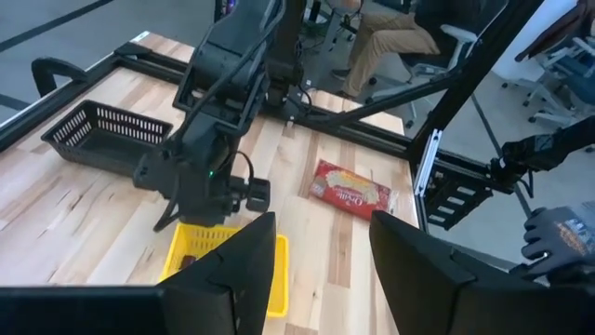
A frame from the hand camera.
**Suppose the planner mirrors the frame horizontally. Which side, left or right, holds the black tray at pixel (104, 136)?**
right

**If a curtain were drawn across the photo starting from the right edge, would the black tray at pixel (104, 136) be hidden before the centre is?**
no

